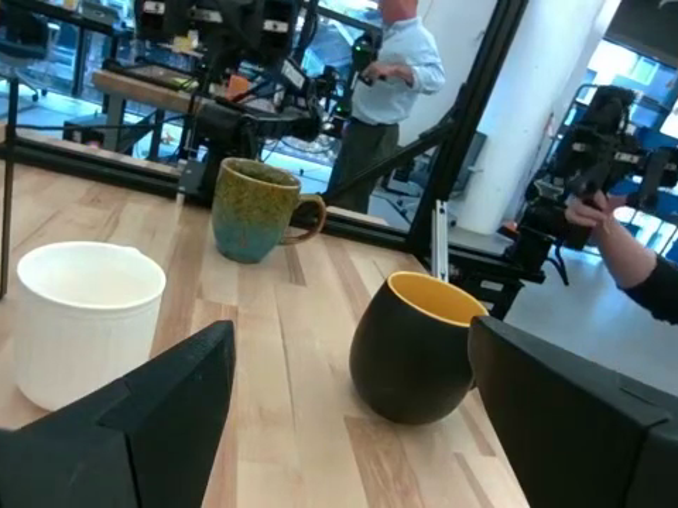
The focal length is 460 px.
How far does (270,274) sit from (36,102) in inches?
137.29

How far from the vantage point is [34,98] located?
10.334 ft

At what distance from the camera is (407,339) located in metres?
0.358

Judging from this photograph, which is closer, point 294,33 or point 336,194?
point 294,33

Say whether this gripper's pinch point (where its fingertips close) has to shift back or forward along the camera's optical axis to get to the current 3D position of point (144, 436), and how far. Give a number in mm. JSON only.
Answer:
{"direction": "back", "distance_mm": 50}

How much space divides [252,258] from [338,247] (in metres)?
0.202

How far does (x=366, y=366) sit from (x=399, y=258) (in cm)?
43.0

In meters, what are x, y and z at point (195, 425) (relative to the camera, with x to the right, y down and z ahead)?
(-0.025, 0.030, 0.078)

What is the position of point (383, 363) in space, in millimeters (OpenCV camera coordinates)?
(35, 88, 370)

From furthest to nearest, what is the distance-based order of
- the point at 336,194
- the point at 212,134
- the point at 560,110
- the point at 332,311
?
1. the point at 560,110
2. the point at 336,194
3. the point at 212,134
4. the point at 332,311

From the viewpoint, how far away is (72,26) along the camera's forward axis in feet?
9.877

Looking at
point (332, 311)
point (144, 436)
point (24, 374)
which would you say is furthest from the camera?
point (332, 311)

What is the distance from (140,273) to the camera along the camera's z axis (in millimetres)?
314

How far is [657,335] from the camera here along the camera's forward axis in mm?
3387

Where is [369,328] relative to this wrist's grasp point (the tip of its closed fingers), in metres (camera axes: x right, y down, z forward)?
(0.022, 0.041, 0.270)

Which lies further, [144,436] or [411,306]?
[411,306]

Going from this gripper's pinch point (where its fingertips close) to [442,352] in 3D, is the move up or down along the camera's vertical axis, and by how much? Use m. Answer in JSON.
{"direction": "down", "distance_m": 0.054}

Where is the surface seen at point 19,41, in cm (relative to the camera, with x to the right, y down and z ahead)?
(-226.8, -150.9, 307.6)

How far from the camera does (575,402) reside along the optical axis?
7.2cm

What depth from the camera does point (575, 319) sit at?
3164 millimetres

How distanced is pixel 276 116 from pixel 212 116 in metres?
0.106

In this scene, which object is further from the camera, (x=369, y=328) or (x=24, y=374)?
(x=369, y=328)

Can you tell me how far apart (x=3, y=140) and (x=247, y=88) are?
0.401 meters

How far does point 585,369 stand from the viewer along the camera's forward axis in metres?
0.078

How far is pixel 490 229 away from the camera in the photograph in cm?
429.6

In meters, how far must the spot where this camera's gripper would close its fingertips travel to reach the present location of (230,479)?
0.227

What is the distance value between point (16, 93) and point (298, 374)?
311mm
